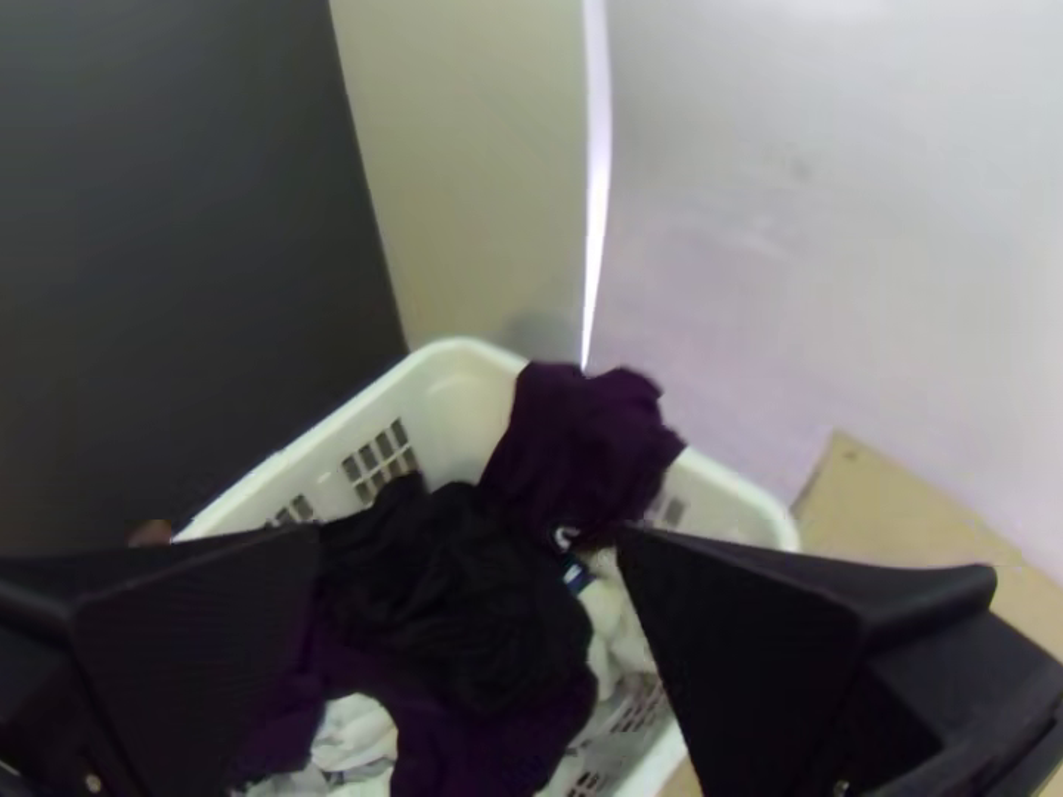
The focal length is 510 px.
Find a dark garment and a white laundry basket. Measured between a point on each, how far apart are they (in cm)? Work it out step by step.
Dark garment: at (576, 459), depth ≈ 43.3 cm
White laundry basket: at (465, 354), depth ≈ 53.1 cm
Offset across the image ≈ 13.9 cm
Depth offset = 53.1 − 43.3 = 9.8 cm
Straight-line distance = √(offset across the image² + depth offset²) = √(13.9² + 9.8²) = 17.0 cm
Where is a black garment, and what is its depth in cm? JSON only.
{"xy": [443, 592], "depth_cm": 45.6}
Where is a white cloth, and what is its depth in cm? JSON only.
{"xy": [355, 738], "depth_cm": 39.5}
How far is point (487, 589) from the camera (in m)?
0.447
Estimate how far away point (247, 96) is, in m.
0.704
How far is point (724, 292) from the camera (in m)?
0.548
